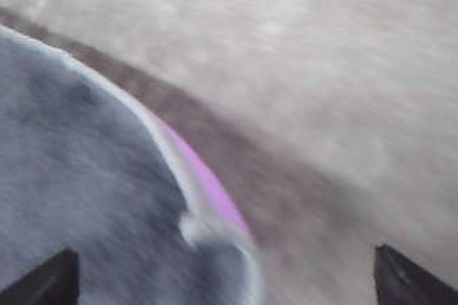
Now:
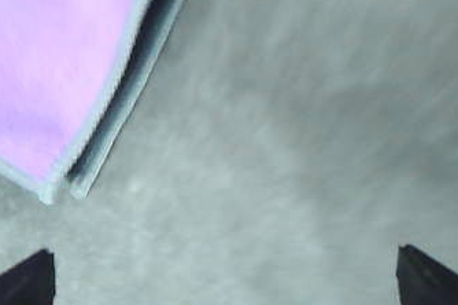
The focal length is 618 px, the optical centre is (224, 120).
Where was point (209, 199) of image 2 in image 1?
out of view
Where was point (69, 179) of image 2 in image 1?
out of view
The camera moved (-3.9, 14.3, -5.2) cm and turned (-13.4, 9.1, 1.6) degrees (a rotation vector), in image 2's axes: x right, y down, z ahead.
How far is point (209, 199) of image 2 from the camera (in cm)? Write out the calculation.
In image 1: out of view, so can't triangulate
Depth ≈ 23.4 cm
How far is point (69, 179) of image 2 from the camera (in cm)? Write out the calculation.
In image 1: out of view, so can't triangulate
Depth ≈ 25.3 cm
